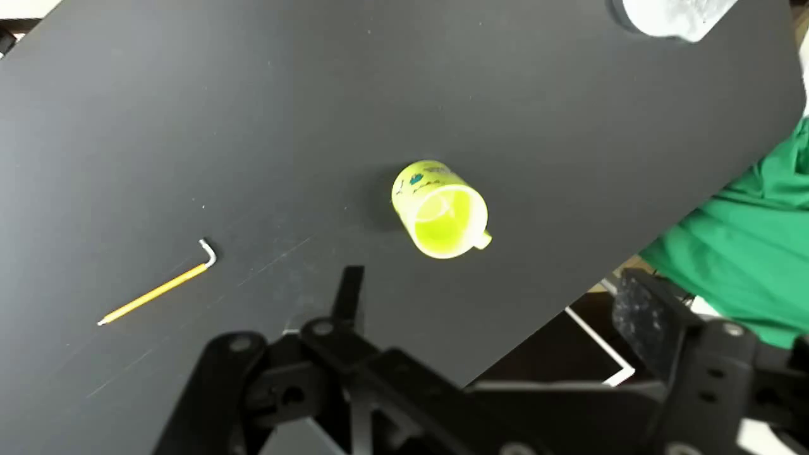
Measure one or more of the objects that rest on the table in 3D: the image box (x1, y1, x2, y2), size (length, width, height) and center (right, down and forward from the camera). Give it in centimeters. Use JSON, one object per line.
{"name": "yellow mug", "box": [391, 160, 491, 258], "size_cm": [8.8, 8.8, 9.6], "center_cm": [3.4, -2.6, 53.8]}

